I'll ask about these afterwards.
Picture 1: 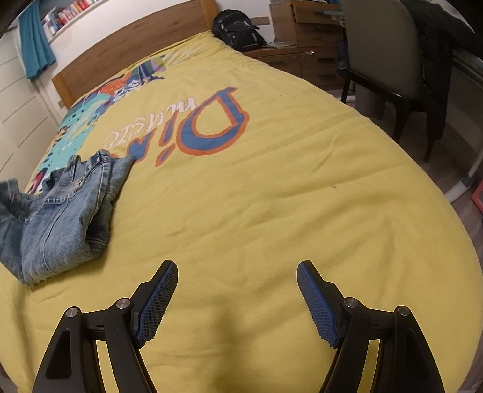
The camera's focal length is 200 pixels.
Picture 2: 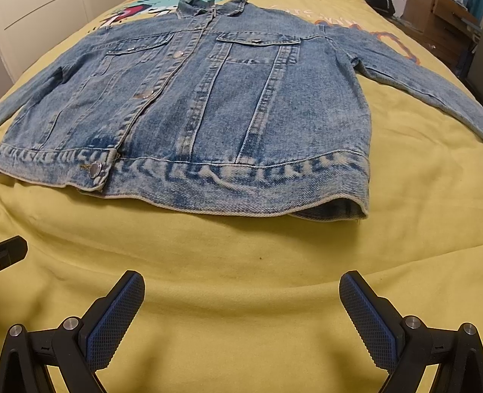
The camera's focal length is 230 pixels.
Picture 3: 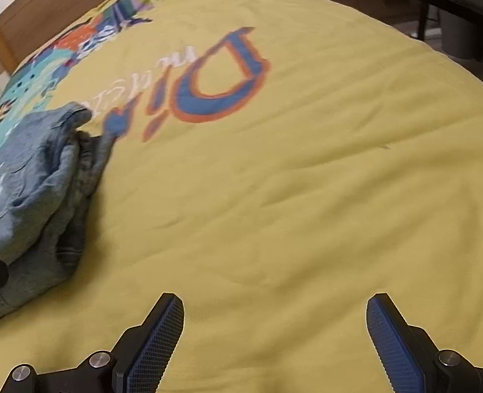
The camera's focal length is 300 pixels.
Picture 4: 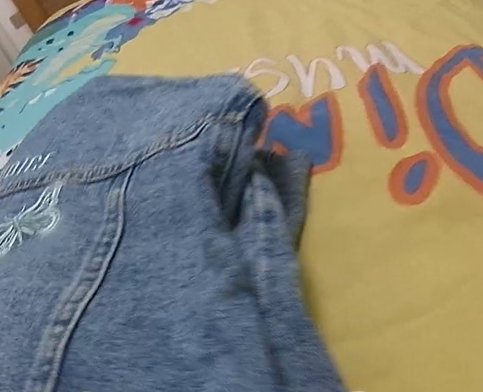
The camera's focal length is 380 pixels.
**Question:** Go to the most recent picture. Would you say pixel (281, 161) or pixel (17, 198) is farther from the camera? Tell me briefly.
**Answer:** Farther: pixel (281, 161)

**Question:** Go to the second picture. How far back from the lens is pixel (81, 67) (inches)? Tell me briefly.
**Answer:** Close to 12.2 inches.

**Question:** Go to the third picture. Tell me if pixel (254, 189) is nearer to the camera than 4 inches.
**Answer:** no

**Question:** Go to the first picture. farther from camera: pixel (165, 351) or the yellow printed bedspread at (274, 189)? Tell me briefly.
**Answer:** It's the yellow printed bedspread at (274, 189).

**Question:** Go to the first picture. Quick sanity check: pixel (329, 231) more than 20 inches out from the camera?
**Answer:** no

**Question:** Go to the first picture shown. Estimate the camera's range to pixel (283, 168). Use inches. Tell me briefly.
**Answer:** The depth is 8.8 inches.

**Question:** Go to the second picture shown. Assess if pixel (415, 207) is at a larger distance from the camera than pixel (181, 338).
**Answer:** yes

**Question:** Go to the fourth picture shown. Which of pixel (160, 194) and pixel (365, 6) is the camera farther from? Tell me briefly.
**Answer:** It would be pixel (365, 6).

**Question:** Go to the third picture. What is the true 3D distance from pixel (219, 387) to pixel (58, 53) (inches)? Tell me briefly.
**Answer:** Somewhere around 58.1 inches.

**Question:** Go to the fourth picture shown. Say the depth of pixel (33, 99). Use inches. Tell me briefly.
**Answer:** Depth: 28.2 inches.

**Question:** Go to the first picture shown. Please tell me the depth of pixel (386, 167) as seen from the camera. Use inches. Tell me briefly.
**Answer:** 7.9 inches.

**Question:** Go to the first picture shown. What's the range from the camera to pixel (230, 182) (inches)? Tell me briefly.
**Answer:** 8.8 inches, roughly.

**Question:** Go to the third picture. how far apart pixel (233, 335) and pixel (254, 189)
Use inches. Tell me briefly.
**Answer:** That's roughly 4.2 inches.

